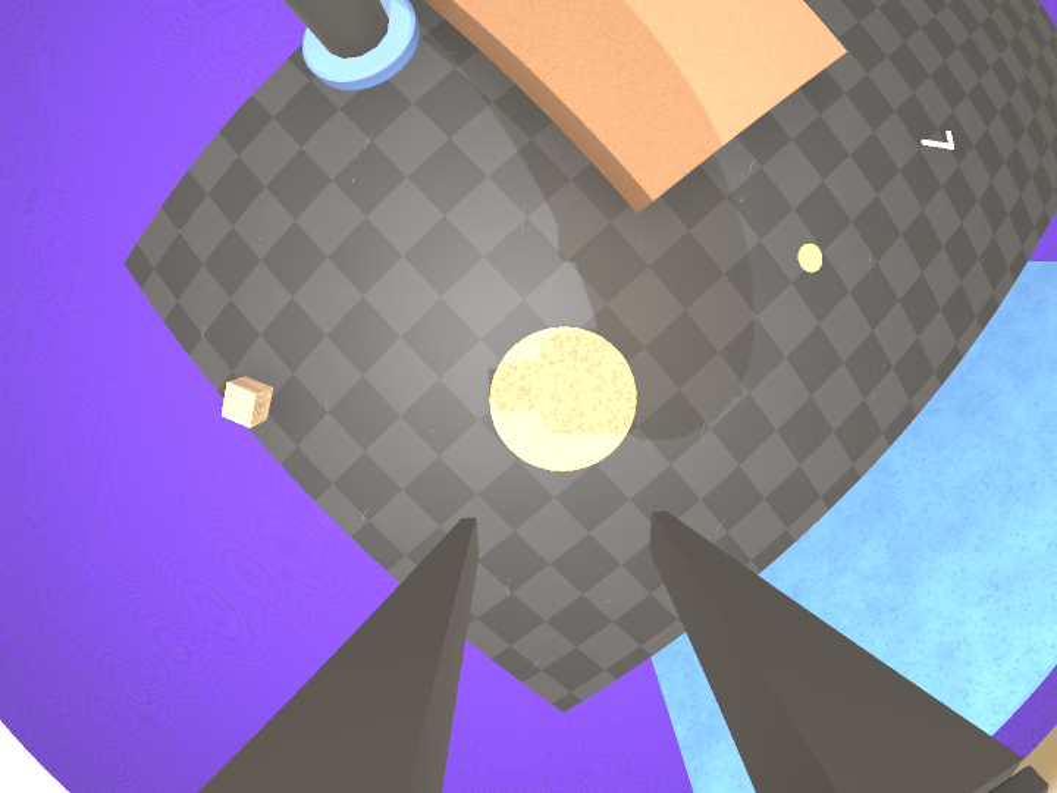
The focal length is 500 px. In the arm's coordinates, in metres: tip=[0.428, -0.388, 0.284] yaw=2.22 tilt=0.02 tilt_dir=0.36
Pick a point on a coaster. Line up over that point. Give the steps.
Coaster: pixel (562, 398)
Spot straight below the gripper: (543, 395)
Offset right in the image ≈ 0.014 m
Offset up in the image ≈ -0.003 m
Image right, in the arm's axes = (cos(yaw), sin(yaw)) = (cos(2.22), sin(2.22)) = (-0.605, 0.797)
Image up, in the arm's axes = (-sin(yaw), cos(yaw)) = (-0.797, -0.605)
Move = offset right · image right + offset up · image up = 0.014 · (-0.605, 0.797) + (-0.003) · (-0.797, -0.605) = (-0.006, 0.013) m
Goal = tip + move = (0.428, -0.388) + (-0.006, 0.013) = (0.422, -0.375) m
Distance to move = √((-0.006)² + 0.013²) = 0.014 m
Lined up already (within 0.02 m)? 0.014 < 0.02, so yes
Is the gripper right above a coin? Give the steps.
Coin: pixel (809, 257)
Spot straight below the gripper: (543, 395)
Offset right in the image ≈ 0.209 m
Offset up in the image ≈ 0.103 m
Image right, in the arm's axes = (cos(yaw), sin(yaw)) = (cos(2.22), sin(2.22)) = (-0.605, 0.797)
Image up, in the arm's axes = (-sin(yaw), cos(yaw)) = (-0.797, -0.605)
Move = offset right · image right + offset up · image up = 0.209 · (-0.605, 0.797) + 0.103 · (-0.797, -0.605) = (-0.209, 0.104) m
Goal = tip + move = (0.428, -0.388) + (-0.209, 0.104) = (0.219, -0.284) m
Distance to move = √((-0.209)² + 0.104²) = 0.233 m
Lined up (within 0.02 m)? 0.233 ≥ 0.02, so no
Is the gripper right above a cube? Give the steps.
Cube: pixel (247, 401)
Spot straight below the gripper: (543, 395)
Offset right in the image ≈ -0.217 m
Offset up in the image ≈ 0.005 m
Image right, in the arm's axes = (cos(yaw), sin(yaw)) = (cos(2.22), sin(2.22)) = (-0.605, 0.797)
Image up, in the arm's axes = (-sin(yaw), cos(yaw)) = (-0.797, -0.605)
Move = offset right · image right + offset up · image up = -0.217 · (-0.605, 0.797) + 0.005 · (-0.797, -0.605) = (0.127, -0.176) m
Goal = tip + move = (0.428, -0.388) + (0.127, -0.176) = (0.555, -0.564) m
Distance to move = √(0.127² + (-0.176)²) = 0.217 m
Lined up (within 0.02 m)? 0.217 ≥ 0.02, so no
